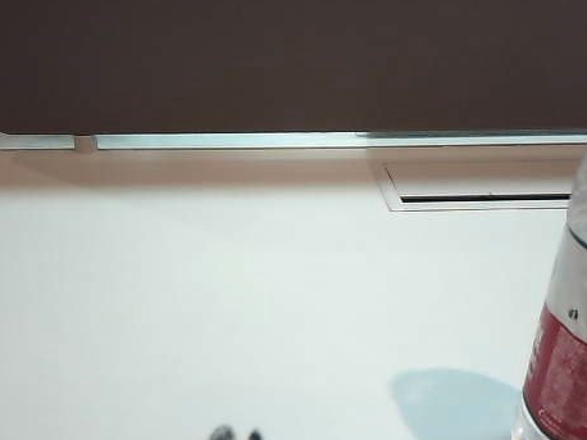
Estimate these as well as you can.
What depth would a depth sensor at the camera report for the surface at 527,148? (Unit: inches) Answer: 25.7 inches
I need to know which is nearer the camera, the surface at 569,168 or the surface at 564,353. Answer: the surface at 564,353
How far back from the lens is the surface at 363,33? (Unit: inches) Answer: 22.4 inches
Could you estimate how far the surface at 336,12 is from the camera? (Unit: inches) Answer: 21.9 inches
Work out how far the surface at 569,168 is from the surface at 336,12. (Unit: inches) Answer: 11.3 inches
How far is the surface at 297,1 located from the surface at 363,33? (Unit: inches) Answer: 2.8 inches
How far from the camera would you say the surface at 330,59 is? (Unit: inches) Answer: 22.9 inches
